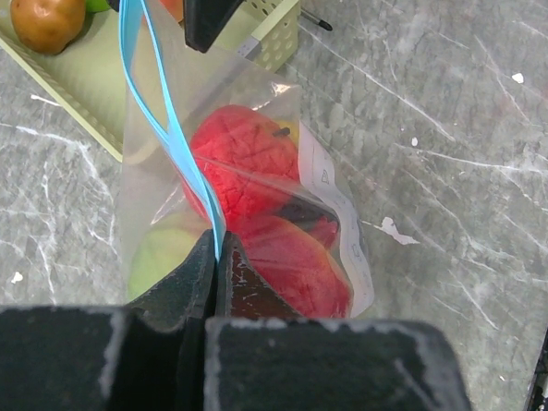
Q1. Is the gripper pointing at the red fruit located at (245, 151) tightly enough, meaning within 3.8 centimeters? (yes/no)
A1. Yes.

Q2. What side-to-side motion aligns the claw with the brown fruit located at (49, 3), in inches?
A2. Left 7.6 inches.

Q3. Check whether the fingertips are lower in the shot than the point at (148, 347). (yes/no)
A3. No.

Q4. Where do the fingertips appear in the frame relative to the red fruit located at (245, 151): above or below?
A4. Below.

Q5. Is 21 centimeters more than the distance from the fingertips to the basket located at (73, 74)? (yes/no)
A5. No.

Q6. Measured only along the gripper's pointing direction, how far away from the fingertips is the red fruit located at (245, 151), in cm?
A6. About 6.4 centimeters.

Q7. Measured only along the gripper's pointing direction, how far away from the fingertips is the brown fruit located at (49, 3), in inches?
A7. About 12.8 inches.

